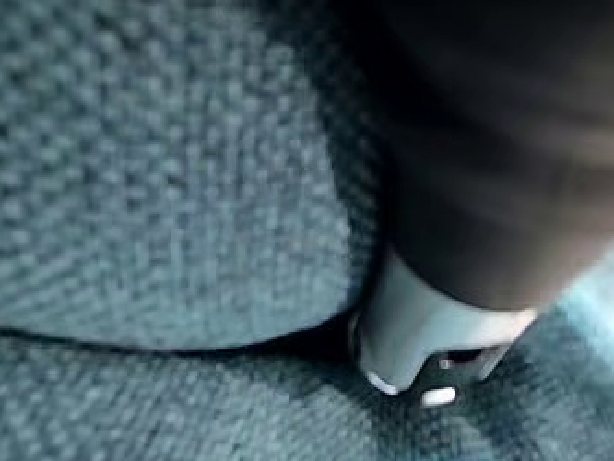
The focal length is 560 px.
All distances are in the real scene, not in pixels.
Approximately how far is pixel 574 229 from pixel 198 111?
46 millimetres

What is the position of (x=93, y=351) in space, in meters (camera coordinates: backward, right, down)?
(-0.073, -0.027, 0.015)

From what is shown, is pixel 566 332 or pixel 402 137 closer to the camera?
pixel 402 137

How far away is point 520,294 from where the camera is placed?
0.233 ft

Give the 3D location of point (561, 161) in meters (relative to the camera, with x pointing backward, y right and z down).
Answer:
(-0.060, 0.028, -0.008)

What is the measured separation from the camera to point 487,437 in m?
0.086

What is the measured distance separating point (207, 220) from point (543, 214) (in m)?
0.039

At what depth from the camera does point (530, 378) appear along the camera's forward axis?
9.1cm

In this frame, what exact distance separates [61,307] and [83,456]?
18 mm

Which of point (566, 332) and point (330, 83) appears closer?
point (330, 83)

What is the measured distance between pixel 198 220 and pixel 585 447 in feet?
0.237

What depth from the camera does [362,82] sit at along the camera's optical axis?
6.6 centimetres

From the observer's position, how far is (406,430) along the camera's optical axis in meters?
0.084

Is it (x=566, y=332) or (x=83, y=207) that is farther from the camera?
(x=566, y=332)

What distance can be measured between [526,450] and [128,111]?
76 millimetres

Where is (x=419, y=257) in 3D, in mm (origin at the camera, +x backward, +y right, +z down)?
(-71, 15, 3)

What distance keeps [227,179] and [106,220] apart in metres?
0.014

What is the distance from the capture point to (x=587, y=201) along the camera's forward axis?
6.2 cm

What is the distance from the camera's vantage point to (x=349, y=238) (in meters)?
0.071

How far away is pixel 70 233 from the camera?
2.51 inches

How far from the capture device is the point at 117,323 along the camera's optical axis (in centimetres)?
7.0
